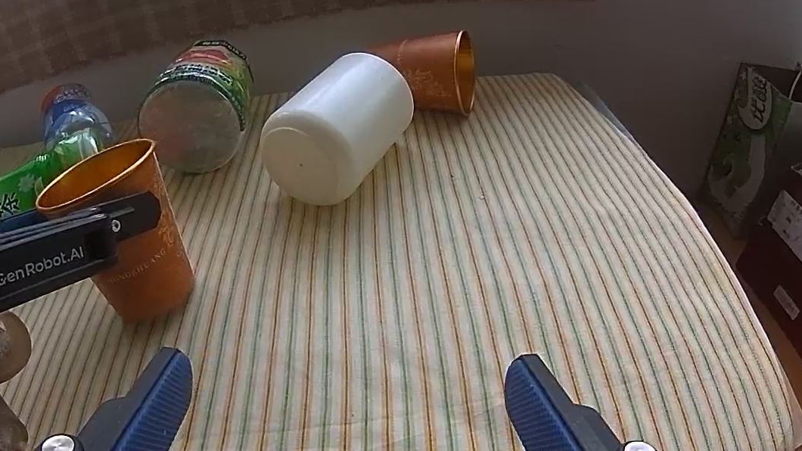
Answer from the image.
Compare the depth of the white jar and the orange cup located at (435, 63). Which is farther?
orange cup

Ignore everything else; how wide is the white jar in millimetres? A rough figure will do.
69

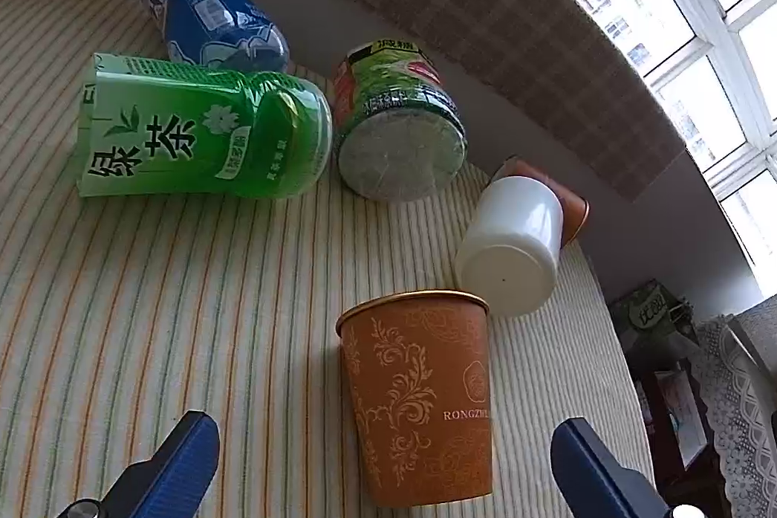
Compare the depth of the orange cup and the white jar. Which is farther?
white jar

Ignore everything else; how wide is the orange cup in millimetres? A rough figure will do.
59

